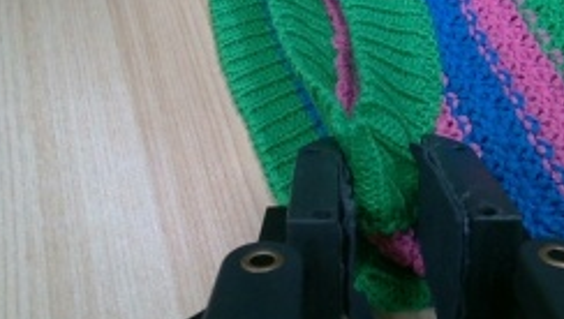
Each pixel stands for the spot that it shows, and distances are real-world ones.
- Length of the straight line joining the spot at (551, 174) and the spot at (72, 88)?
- 0.128 metres
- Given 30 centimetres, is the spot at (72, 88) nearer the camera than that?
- yep
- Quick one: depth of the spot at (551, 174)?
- 0.090 metres
